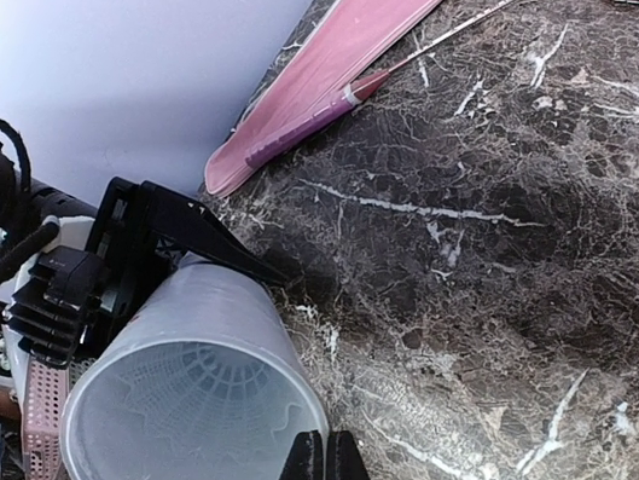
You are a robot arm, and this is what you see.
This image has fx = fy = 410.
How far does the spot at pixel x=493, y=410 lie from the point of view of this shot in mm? The depth is 225mm.
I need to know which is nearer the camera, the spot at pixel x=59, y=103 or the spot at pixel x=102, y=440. It looks like the spot at pixel x=102, y=440 is nearer.
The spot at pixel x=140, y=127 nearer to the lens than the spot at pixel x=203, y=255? No.
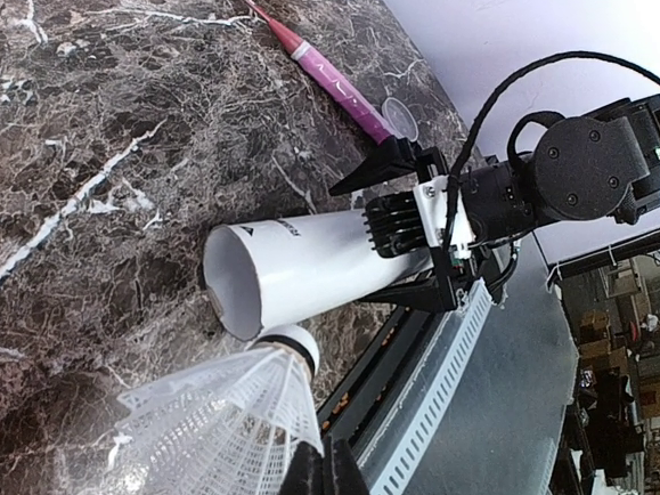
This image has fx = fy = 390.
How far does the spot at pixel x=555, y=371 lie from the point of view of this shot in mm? The depth is 662mm.
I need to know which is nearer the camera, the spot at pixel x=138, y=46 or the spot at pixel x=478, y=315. It looks like the spot at pixel x=138, y=46 is nearer.
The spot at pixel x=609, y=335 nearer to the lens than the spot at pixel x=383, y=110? No.
